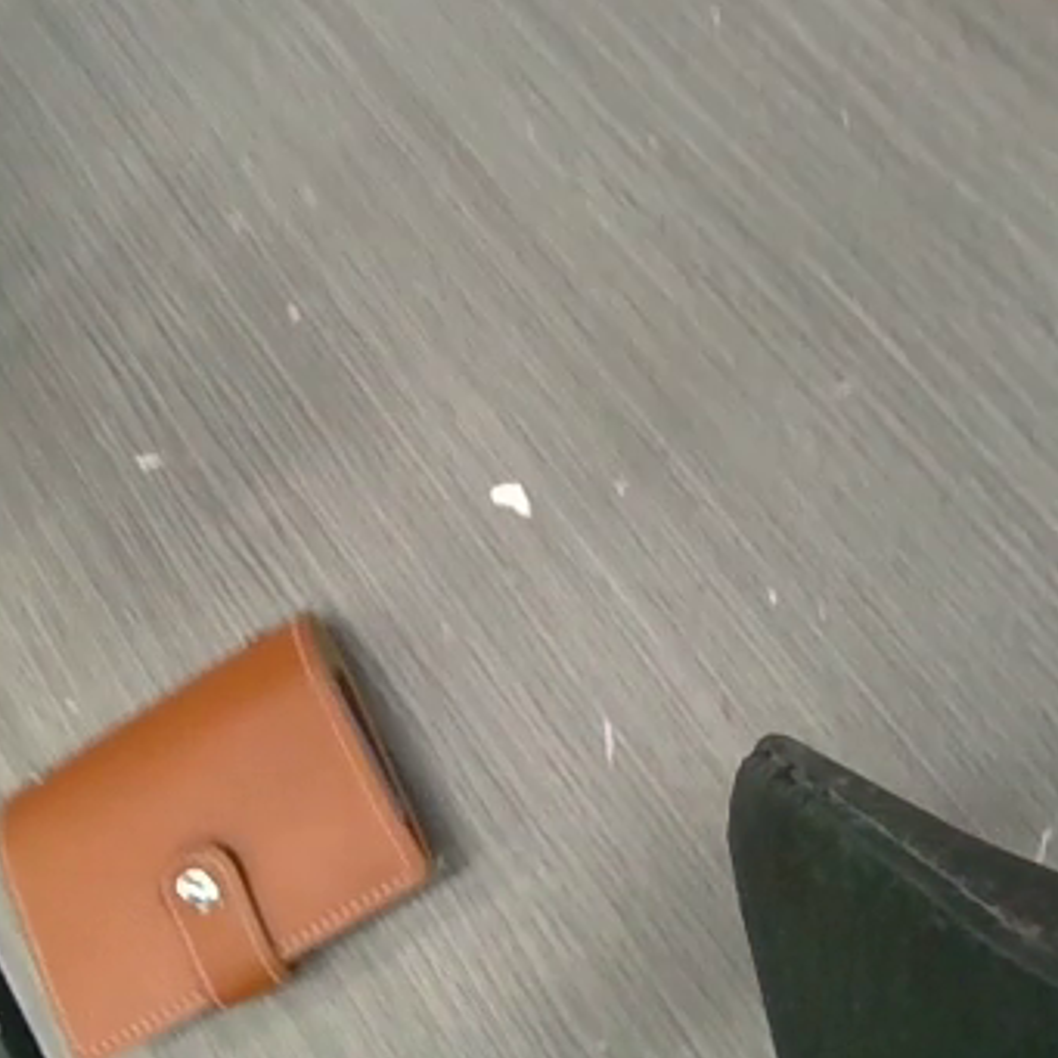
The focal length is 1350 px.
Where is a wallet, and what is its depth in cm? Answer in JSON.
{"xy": [215, 842], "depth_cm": 32.7}
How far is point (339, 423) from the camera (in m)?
0.356
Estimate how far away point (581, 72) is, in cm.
34.4
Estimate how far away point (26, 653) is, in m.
0.383
